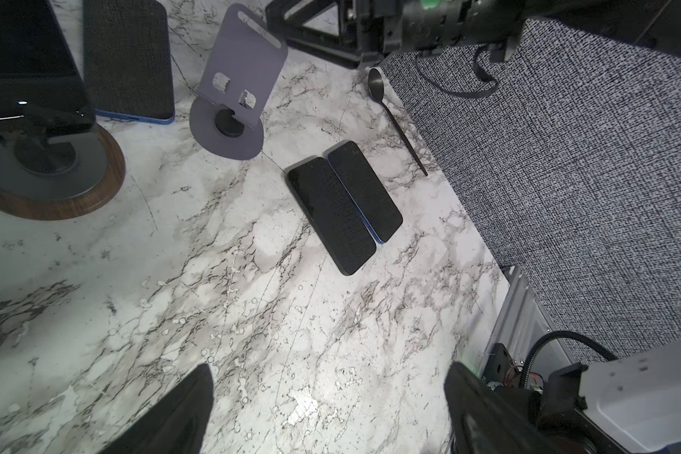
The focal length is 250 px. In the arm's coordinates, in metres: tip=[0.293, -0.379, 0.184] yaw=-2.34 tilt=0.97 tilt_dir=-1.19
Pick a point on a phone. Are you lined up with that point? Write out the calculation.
Phone: pixel (321, 194)
Where the gripper would land if lowered vertically: (227, 359)
Offset right in the picture ~ 0.089 m
Offset up in the picture ~ 0.181 m
Picture right, in the arm's axes = (cos(yaw), sin(yaw)) = (cos(-2.34), sin(-2.34)) = (-0.696, -0.718)
Picture up, in the arm's axes = (-sin(yaw), cos(yaw)) = (0.718, -0.696)
Move = offset right * picture right + offset up * picture up = 0.089 * (-0.696, -0.718) + 0.181 * (0.718, -0.696) = (0.068, -0.190) m
New position = tip + move = (0.293, -0.379) + (0.068, -0.190) = (0.361, -0.569) m
Length of the move = sqrt(0.068**2 + (-0.190)**2) = 0.202 m
Lined up (within 0.02 m)? 0.202 >= 0.02, so no
